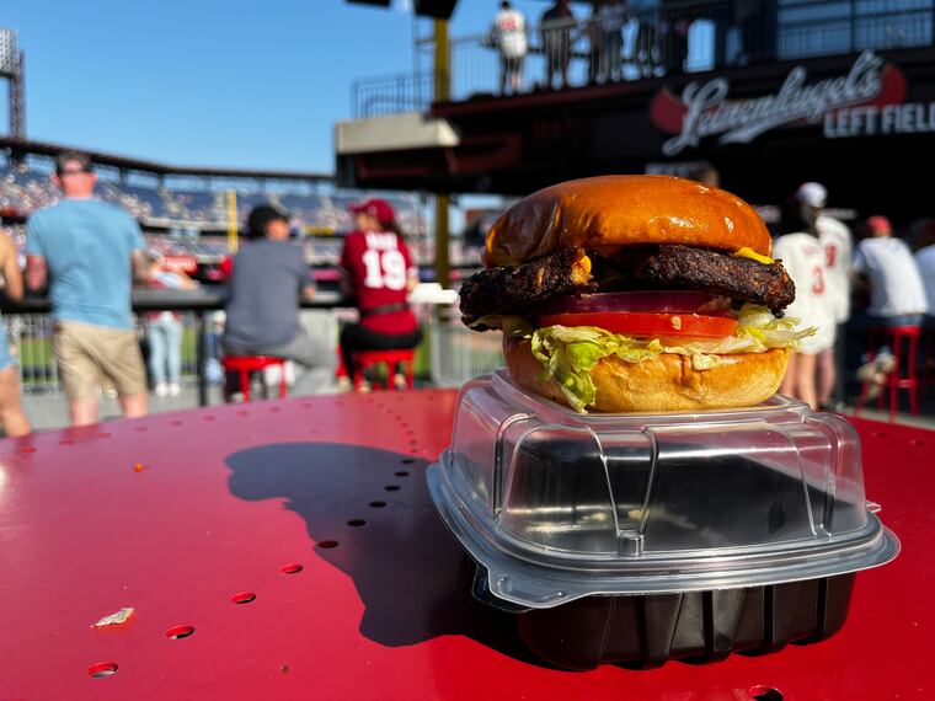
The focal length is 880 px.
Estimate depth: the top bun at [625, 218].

around 13.2in

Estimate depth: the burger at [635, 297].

around 14.1in

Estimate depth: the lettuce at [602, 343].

around 13.2in

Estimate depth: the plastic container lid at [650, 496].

around 10.8in

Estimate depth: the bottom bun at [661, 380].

around 13.2in

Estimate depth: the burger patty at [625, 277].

around 14.5in

